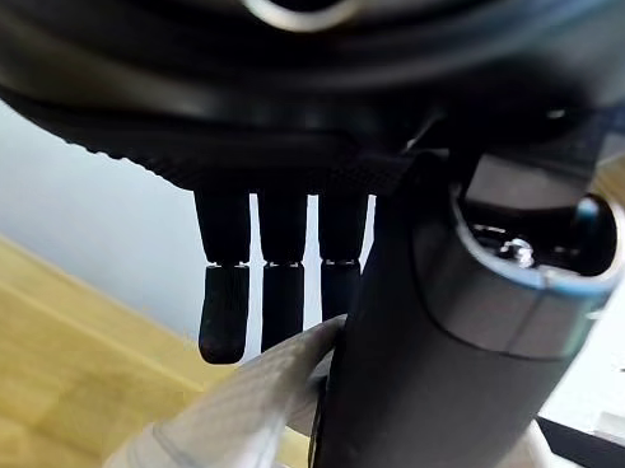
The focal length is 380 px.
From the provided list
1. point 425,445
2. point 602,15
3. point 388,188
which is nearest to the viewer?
point 602,15

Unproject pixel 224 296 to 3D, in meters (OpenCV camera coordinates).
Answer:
(-0.032, 0.023, 0.142)

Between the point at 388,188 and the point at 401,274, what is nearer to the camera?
the point at 401,274

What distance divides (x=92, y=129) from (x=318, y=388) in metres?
0.068

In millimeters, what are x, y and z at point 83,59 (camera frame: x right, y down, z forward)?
(-29, -22, 52)

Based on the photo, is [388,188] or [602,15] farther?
[388,188]

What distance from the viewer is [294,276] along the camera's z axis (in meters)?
0.157

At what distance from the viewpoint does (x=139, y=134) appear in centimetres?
6.5

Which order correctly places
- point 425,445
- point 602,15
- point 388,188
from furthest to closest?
point 388,188
point 425,445
point 602,15

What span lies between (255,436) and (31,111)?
0.064m

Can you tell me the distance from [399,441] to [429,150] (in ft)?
0.167

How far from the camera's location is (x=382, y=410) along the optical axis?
0.211 ft

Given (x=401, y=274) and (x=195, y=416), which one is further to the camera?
(x=195, y=416)

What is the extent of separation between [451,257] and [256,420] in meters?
0.046

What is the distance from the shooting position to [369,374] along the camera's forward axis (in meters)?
0.065

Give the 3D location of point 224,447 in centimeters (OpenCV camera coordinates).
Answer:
(-1.5, 3.7, 6.5)

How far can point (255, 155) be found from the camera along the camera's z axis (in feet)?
0.216

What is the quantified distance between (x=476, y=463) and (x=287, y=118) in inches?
2.65

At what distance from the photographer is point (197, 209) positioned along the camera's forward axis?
0.441ft

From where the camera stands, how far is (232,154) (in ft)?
0.216

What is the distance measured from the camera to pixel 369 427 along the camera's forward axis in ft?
0.223

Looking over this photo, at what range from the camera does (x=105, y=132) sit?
66mm
